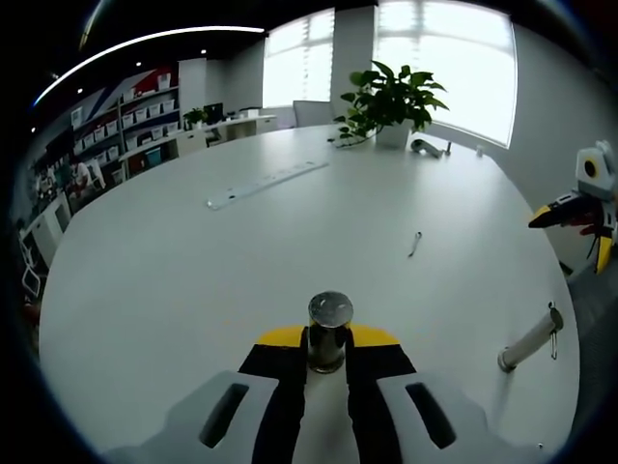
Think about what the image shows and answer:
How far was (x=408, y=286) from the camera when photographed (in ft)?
0.580

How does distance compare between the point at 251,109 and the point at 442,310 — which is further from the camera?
the point at 251,109

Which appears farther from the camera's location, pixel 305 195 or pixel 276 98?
pixel 276 98

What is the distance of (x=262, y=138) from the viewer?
789mm

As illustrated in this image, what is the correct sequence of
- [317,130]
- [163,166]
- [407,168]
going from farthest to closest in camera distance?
[317,130]
[163,166]
[407,168]

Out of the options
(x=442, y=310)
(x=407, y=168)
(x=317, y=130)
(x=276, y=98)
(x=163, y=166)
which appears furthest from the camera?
(x=276, y=98)

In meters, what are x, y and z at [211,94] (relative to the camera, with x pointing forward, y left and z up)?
(3.575, 2.755, 3.506)

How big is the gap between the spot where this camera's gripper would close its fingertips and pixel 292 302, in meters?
0.055

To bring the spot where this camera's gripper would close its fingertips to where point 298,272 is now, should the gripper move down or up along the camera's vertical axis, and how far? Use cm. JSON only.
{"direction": "up", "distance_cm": 2.5}

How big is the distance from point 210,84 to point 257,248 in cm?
562.8

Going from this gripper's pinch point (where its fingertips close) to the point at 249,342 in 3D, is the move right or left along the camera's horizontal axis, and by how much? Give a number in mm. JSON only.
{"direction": "left", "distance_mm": 58}

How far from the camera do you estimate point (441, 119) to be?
5.740 feet

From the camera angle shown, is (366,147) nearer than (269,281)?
No

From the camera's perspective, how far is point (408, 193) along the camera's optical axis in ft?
1.145

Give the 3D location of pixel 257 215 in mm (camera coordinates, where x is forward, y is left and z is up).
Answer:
(269, 91, 29)

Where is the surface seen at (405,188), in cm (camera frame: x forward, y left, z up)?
(37.0, -16.0, 9.4)

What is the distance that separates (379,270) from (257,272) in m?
0.119

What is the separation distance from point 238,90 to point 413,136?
14.872 ft

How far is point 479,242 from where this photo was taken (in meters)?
0.237

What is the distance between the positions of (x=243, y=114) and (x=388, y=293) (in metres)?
3.790

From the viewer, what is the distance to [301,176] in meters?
0.394

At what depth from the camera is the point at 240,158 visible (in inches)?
20.45

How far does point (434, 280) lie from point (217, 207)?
0.309m

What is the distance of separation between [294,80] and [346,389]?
385.7 cm

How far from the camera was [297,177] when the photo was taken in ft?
1.279

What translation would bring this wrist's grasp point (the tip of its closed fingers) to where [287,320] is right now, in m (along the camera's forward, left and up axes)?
(0.031, 0.031, -0.006)

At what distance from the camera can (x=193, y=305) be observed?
146 mm
